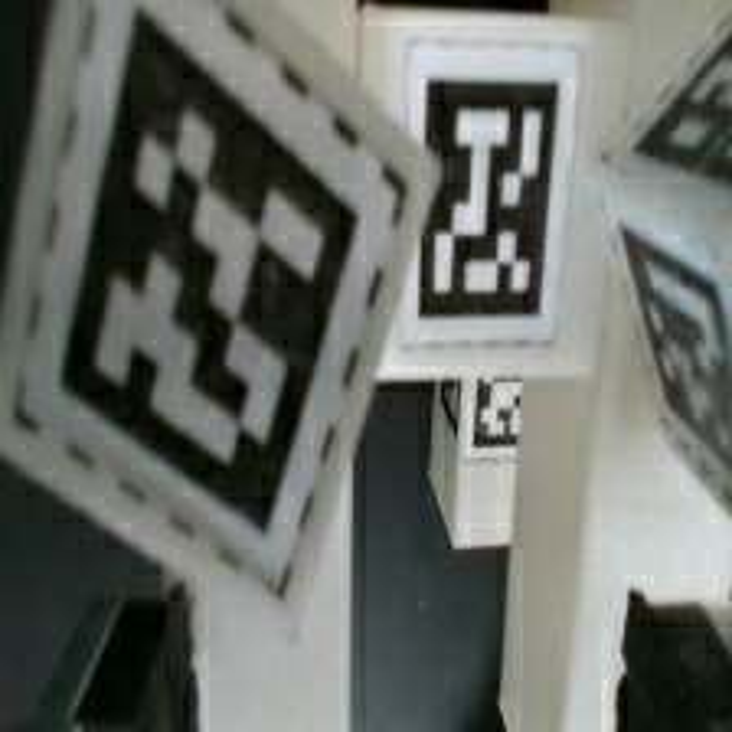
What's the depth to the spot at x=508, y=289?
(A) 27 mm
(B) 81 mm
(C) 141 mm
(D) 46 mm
(B) 81 mm

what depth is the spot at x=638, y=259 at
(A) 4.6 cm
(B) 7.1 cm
(B) 7.1 cm

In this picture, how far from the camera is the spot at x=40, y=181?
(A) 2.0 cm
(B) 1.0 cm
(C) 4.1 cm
(C) 4.1 cm

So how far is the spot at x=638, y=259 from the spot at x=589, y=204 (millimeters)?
10 mm.

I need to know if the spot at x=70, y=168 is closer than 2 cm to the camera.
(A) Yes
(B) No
(B) No

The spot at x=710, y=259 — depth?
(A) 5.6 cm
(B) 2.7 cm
(A) 5.6 cm

